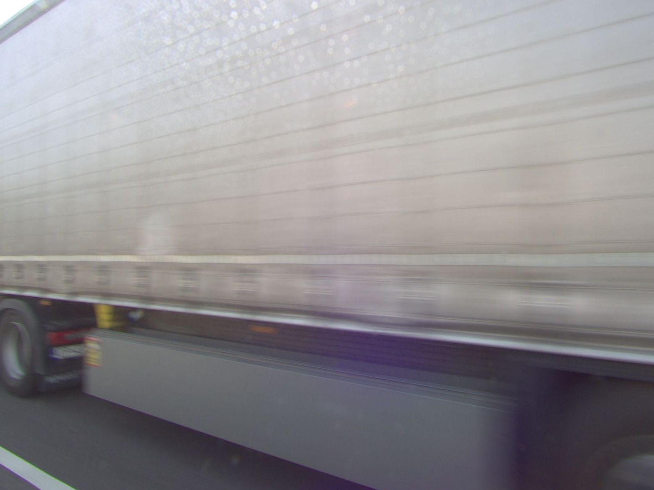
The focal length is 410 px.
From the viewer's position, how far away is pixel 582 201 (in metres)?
1.58

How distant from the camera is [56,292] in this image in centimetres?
395

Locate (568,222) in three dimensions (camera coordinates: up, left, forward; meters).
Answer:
(0.09, -0.97, 1.60)

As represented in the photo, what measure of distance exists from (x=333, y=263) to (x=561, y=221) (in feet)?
3.46

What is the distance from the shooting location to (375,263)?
79.7 inches

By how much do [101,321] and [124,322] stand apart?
734mm

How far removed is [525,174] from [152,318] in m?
3.64

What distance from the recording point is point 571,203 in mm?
1592

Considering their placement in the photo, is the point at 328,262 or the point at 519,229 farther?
the point at 328,262

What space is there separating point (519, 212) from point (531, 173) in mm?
163

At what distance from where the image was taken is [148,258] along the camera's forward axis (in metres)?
3.17

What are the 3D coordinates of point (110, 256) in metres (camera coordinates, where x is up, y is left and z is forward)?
(-0.10, 1.78, 3.42)

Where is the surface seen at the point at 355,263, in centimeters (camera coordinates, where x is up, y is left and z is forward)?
(-9, -15, 205)

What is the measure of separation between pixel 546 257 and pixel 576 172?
13.7 inches

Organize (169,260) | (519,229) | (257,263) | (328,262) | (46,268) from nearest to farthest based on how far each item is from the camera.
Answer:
(519,229) < (328,262) < (257,263) < (169,260) < (46,268)

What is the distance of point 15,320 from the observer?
4561 mm

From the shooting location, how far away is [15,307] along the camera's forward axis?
452 cm

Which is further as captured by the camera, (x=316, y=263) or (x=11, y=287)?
(x=11, y=287)

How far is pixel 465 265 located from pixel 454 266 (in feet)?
0.16

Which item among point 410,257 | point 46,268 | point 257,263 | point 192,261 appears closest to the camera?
point 410,257

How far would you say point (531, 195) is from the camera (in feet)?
5.46

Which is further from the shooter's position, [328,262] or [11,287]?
[11,287]

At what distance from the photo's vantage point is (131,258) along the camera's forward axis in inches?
129
